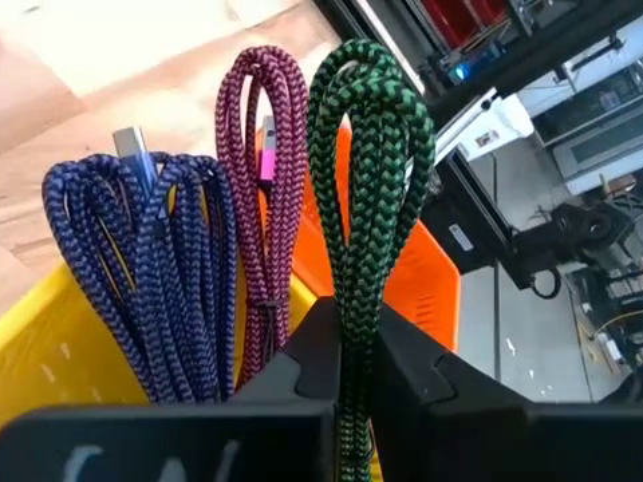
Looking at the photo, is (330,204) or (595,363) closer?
(330,204)

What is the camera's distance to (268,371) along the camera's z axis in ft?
0.222

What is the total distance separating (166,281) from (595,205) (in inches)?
22.57

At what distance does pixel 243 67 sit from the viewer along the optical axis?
0.134 metres

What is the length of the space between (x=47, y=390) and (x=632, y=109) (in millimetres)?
5465

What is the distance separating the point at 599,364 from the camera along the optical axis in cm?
376.6

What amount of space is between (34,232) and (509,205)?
13.021ft

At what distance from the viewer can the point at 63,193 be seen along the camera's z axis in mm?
103

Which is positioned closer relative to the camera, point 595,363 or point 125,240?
point 125,240

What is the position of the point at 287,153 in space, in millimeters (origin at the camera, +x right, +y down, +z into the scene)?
(-11, -27, 136)

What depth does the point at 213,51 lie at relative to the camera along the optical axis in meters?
0.306

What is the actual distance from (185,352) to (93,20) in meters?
0.210

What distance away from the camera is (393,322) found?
0.090 meters

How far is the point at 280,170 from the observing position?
0.137 m

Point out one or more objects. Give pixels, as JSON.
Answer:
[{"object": "green braided cable", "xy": [370, 176]}]

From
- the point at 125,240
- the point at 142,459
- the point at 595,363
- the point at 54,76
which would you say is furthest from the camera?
the point at 595,363

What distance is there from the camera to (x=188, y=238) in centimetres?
12.0

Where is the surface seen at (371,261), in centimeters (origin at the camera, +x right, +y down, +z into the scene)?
(0.9, 0.4, 8.2)
